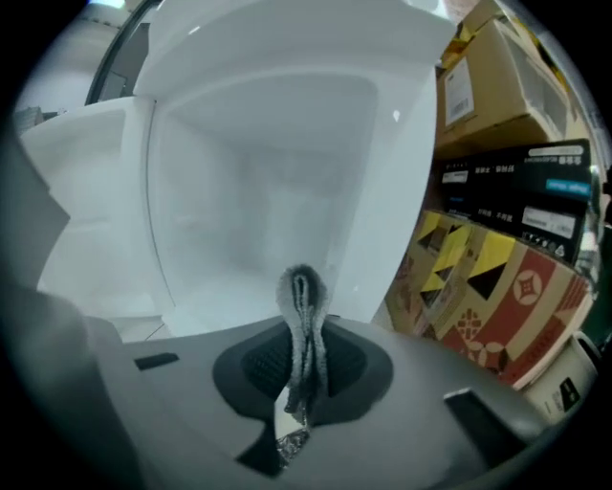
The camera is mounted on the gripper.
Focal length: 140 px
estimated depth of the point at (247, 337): 2.6 in
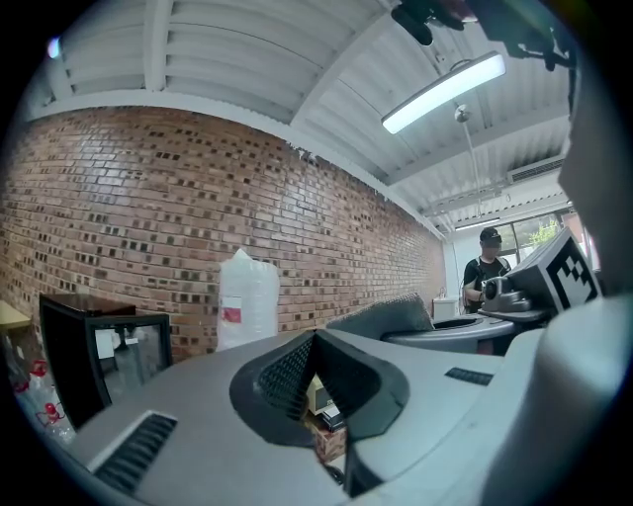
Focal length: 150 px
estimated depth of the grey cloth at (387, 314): 4.4 in
